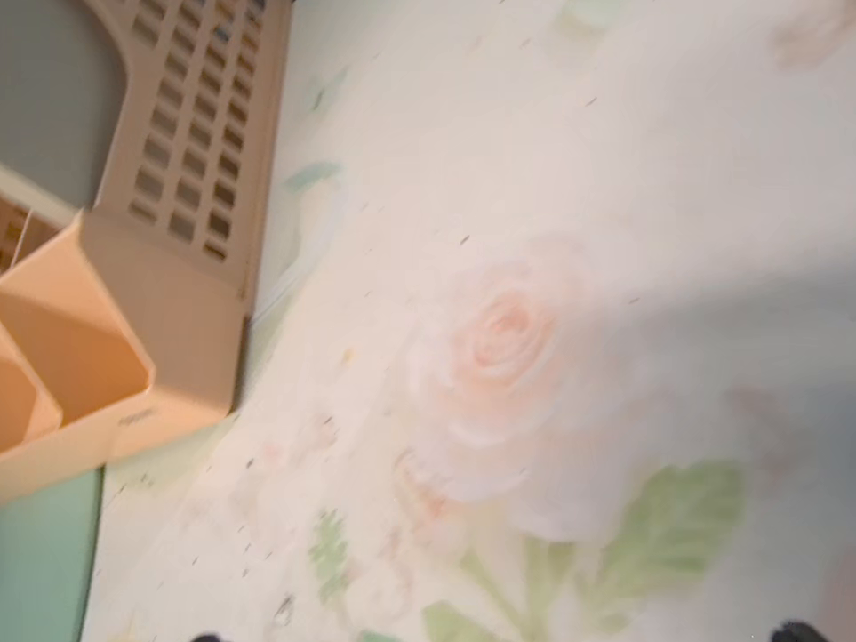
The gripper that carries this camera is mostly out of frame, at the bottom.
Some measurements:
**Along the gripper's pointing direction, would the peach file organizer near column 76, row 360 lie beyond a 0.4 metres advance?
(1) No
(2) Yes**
(1) No

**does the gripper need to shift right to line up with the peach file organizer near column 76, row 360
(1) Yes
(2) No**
(2) No

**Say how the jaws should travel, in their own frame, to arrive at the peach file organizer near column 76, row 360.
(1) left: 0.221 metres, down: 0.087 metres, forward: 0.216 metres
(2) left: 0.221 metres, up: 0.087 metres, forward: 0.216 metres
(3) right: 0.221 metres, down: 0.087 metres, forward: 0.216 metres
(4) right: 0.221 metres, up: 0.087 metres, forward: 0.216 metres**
(1) left: 0.221 metres, down: 0.087 metres, forward: 0.216 metres

